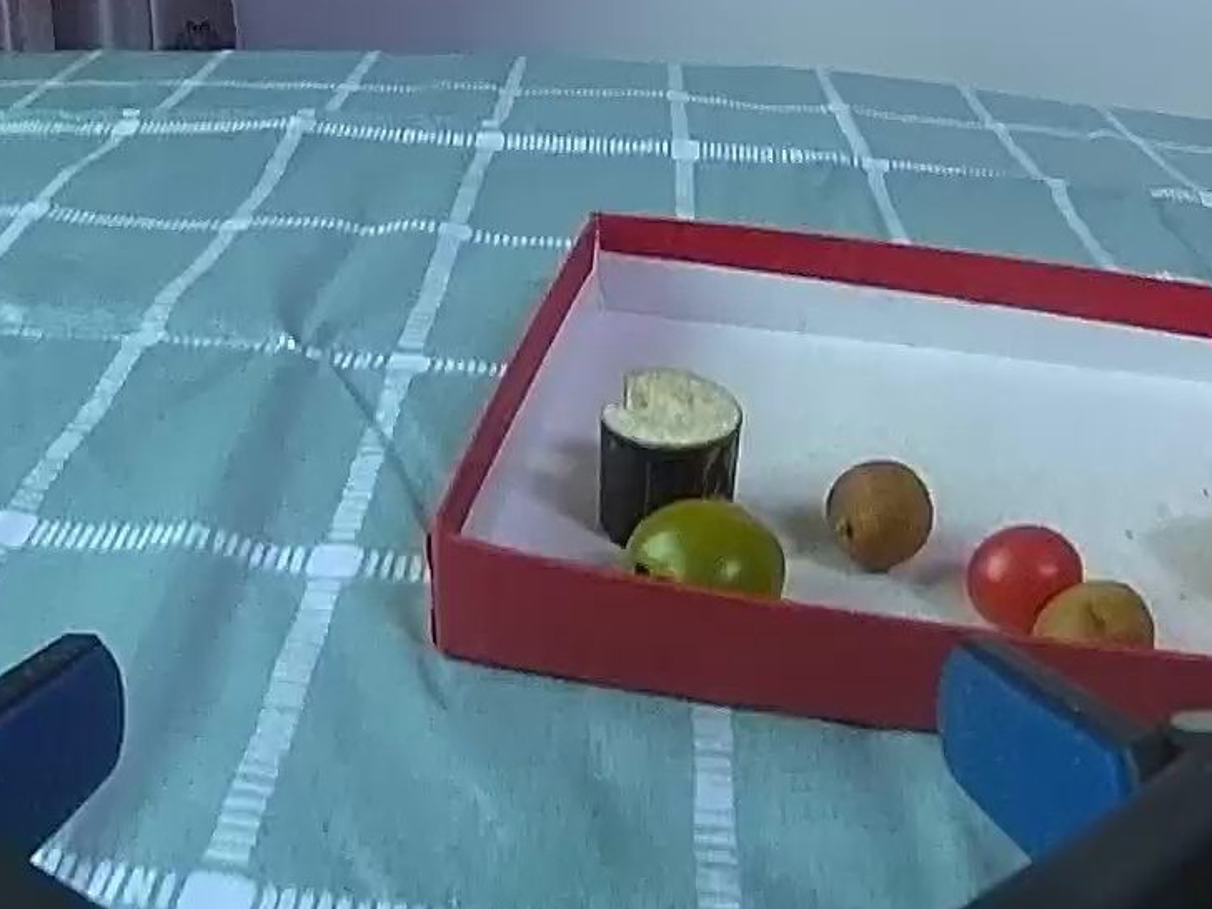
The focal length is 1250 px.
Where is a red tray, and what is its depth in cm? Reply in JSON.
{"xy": [846, 668], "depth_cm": 23.7}
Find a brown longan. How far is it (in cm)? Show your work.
Location: (876, 515)
Edge pixels: (857, 464), (903, 565)
Size in pixels = √((903 - 857)² + (565 - 464)²) = 111 px
True size ≈ 2.7 cm
Depth = focal length · true size / size in pixels = 1250 · 2.7 / 111 = 30.4 cm
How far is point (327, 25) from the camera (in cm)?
137.0
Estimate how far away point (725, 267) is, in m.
0.405
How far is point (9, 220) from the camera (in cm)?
48.0
